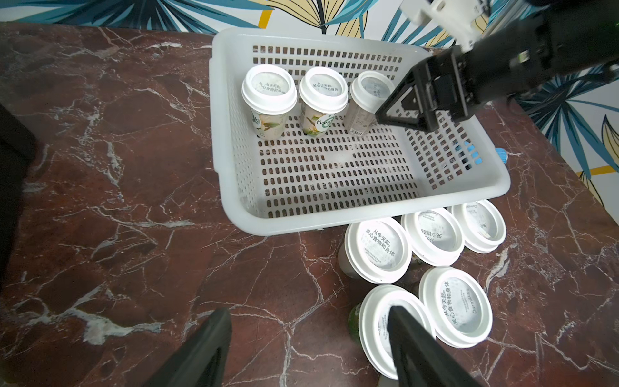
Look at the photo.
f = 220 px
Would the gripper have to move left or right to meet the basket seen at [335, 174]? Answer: Right
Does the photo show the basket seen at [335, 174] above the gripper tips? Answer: Yes
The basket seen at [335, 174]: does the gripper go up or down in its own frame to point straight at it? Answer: Down
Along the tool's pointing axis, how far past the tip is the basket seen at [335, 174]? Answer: 255 mm
